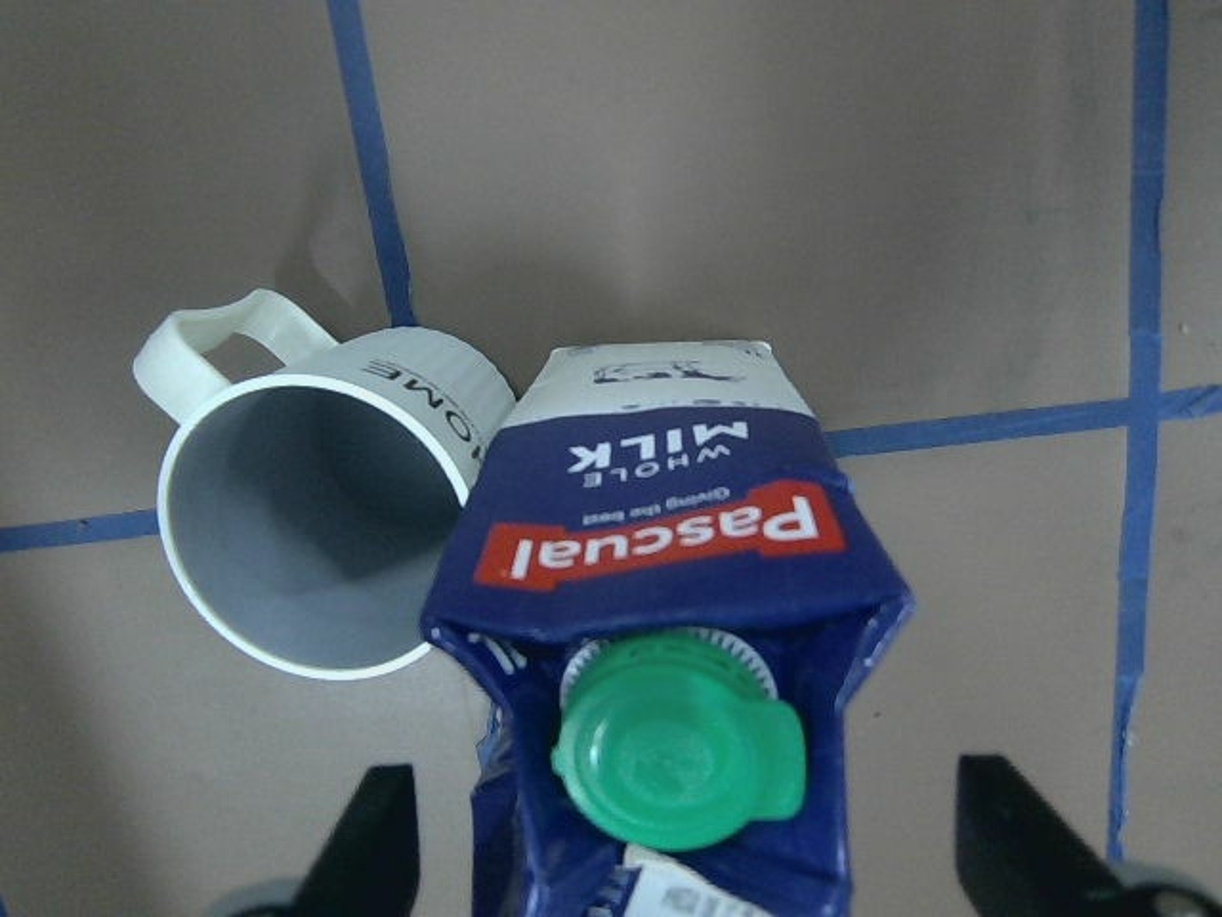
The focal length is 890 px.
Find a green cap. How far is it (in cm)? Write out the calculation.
Pixel: (676, 749)
Edge pixels: (552, 762), (796, 719)
Size in the image = sqrt((796 - 552)^2 + (762 - 719)^2) = 248 px
Physical size: about 3.5 cm
Distance = focal length * physical size / size in the image = 890 * 3.5 / 248 = 12.6 cm
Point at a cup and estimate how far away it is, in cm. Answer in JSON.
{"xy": [316, 482], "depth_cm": 30.3}
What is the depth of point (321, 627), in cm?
25.2
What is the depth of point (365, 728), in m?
0.36
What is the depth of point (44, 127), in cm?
29.4
